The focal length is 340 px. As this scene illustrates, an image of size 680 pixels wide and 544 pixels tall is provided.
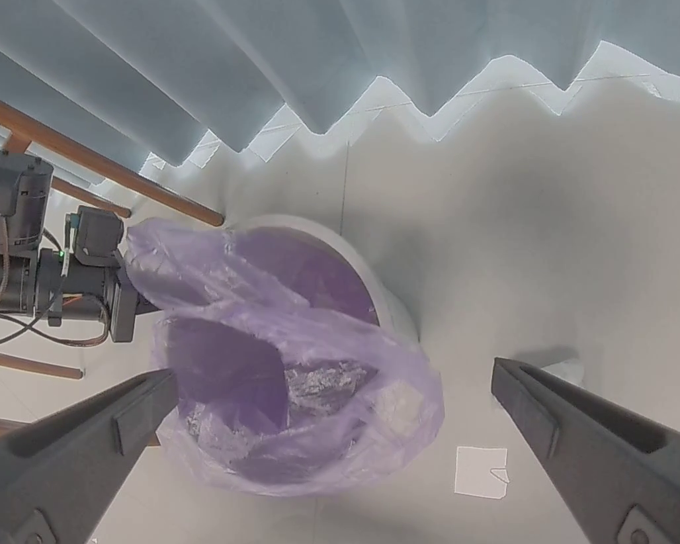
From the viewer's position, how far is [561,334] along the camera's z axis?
39.8 cm

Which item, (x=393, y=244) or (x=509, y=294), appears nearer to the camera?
(x=509, y=294)

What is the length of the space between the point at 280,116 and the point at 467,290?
0.51 metres

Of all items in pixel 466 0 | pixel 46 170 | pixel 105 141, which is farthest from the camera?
pixel 105 141

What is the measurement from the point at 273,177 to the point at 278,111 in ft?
0.53

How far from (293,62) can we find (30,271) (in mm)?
412

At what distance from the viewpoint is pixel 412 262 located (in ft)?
1.64

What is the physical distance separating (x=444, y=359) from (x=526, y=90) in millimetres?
446

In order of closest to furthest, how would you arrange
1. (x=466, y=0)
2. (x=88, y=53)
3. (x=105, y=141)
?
(x=466, y=0) → (x=88, y=53) → (x=105, y=141)

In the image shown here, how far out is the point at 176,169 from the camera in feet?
2.55

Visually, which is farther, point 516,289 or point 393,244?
point 393,244

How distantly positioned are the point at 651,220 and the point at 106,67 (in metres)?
0.93

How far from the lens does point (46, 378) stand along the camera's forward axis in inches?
32.26

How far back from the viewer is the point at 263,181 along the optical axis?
650mm

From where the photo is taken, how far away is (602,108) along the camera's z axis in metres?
0.42

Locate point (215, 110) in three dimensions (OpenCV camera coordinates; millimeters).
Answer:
(-227, -287, 559)

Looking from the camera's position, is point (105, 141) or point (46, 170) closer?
point (46, 170)

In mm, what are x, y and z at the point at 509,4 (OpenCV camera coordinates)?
(244, -364, 362)

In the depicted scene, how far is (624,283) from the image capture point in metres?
0.38

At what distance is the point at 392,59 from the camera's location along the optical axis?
450 mm

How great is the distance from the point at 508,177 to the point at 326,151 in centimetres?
32.1

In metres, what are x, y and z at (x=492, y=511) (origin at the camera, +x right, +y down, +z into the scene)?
(0.188, 0.309, 0.380)

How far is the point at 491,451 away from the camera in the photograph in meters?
0.40
